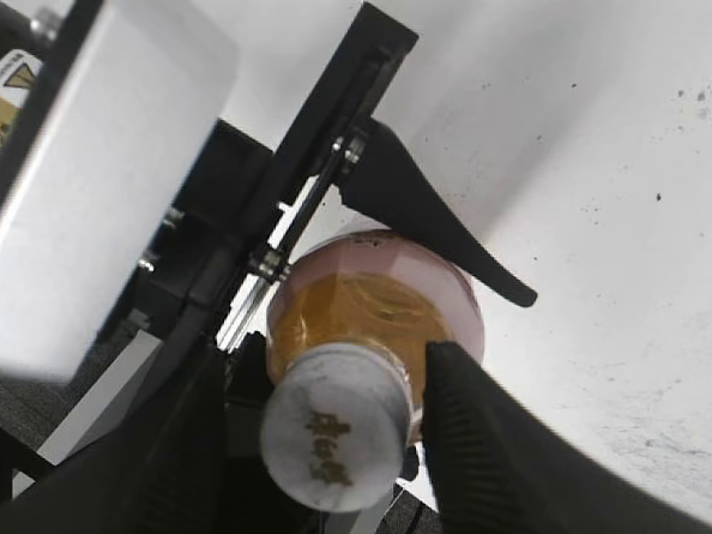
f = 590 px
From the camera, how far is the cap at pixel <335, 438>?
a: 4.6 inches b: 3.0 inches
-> a
